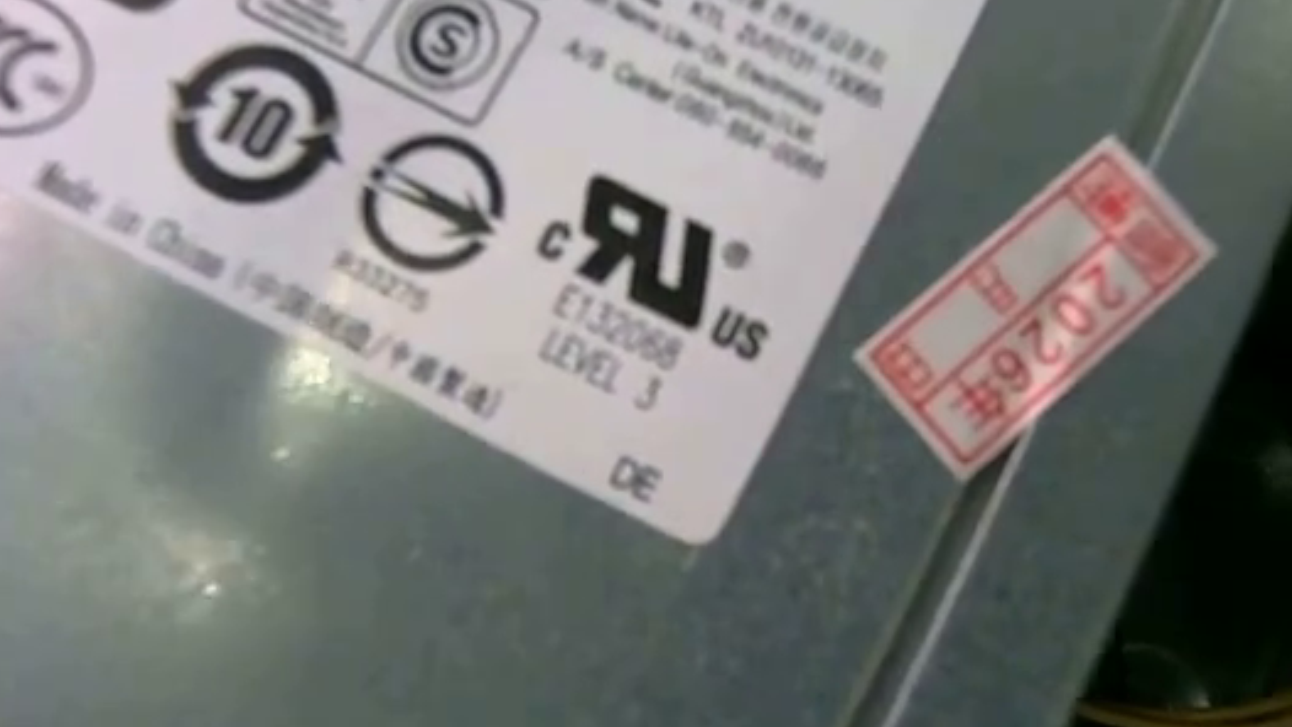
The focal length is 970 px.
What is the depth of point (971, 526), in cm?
4.0
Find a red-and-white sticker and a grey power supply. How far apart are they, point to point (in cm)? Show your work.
Red-and-white sticker: at (1035, 308), depth ~ 4.1 cm
Grey power supply: at (428, 664), depth ~ 3.8 cm
Difference in the image plane ~ 2.9 cm
Depth difference = 4.1 - 3.8 = 0.3 cm
Distance = sqrt(difference in the image plane**2 + depth difference**2) = sqrt(2.9**2 + 0.3**2) = 2.9 cm
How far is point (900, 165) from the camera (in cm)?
4.2
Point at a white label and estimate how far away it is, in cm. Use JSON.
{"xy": [575, 74], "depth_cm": 4.2}
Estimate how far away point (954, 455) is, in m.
0.040
